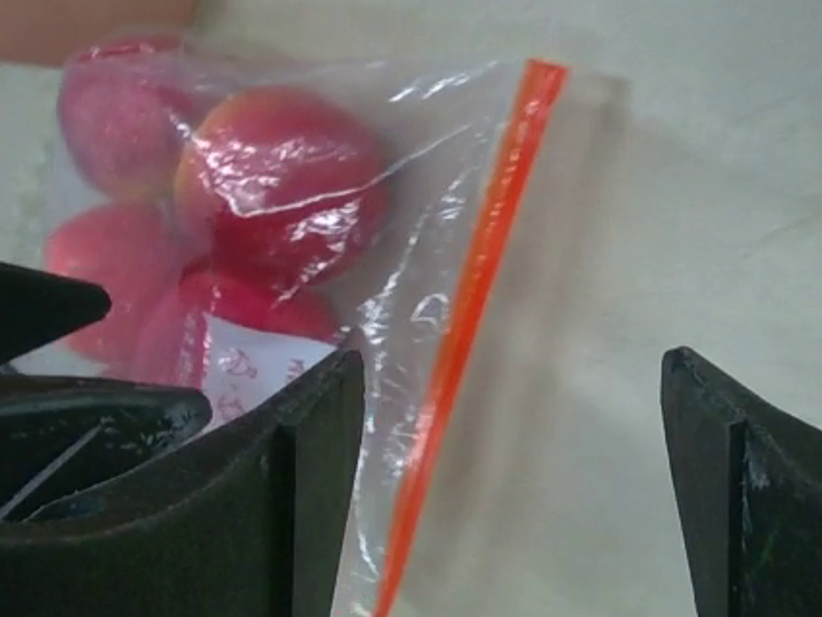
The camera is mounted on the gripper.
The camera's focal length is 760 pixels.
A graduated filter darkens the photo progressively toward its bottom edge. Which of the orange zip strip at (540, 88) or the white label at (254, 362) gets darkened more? the white label
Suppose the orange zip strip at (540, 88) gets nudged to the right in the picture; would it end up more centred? no
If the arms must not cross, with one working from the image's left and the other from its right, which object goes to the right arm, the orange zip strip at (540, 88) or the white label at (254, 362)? the orange zip strip
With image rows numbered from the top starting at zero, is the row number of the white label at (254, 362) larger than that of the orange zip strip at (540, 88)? yes
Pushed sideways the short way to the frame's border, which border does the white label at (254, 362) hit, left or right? left
